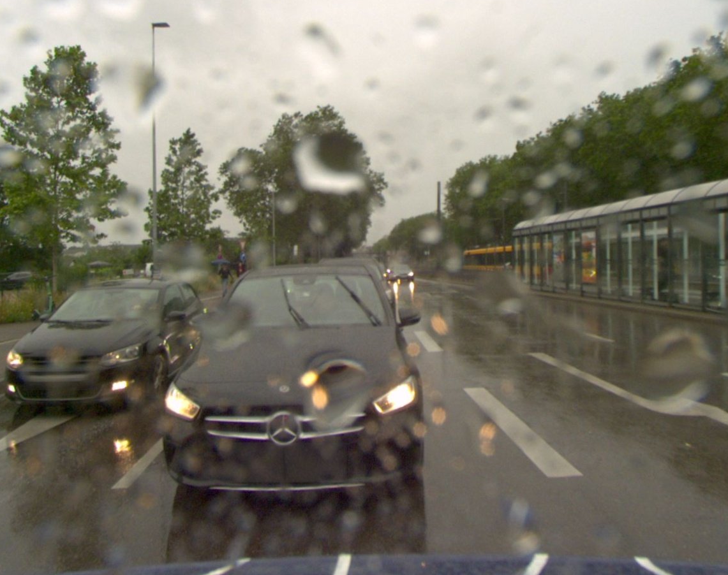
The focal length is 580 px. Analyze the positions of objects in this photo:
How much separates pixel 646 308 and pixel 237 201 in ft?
162

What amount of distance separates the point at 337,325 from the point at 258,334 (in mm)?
939

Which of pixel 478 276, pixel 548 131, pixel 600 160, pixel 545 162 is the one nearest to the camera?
pixel 478 276

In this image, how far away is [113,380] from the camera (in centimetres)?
613

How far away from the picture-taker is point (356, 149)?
61444 millimetres

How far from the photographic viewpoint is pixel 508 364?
29.6 feet

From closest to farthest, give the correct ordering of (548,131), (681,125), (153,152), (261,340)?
(261,340)
(153,152)
(681,125)
(548,131)

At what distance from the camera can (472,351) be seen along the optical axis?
414 inches

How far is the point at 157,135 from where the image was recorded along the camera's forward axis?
2529 centimetres

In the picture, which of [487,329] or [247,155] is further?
[247,155]

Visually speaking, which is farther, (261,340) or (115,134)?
(115,134)

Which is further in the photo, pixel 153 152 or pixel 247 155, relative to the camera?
pixel 247 155

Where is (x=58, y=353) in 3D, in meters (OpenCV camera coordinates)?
(-3.22, 0.69, 6.02)

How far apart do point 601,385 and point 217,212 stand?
26.8 m

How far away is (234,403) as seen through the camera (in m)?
3.68

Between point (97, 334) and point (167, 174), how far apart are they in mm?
26248

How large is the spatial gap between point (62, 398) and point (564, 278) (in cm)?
1963

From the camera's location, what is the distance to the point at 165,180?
3013cm

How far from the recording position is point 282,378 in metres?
3.76

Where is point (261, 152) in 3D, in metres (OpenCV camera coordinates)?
(-10.63, -13.95, 59.07)

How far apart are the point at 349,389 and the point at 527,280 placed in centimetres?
2433

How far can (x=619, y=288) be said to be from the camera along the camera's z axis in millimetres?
17900

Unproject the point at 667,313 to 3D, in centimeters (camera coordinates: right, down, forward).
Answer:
(747, 62, 1469)
